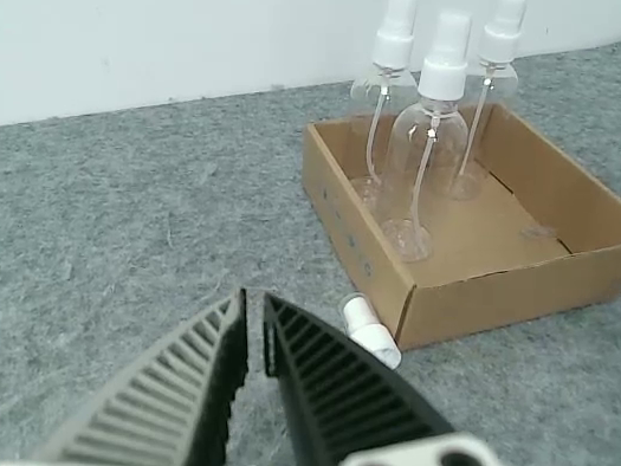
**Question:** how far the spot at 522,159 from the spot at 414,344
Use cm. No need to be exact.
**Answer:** 19 cm

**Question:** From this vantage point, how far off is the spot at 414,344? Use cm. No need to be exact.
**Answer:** 30 cm

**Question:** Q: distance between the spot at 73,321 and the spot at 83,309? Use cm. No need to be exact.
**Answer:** 1 cm

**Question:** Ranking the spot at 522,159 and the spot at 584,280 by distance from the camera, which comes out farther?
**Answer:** the spot at 522,159

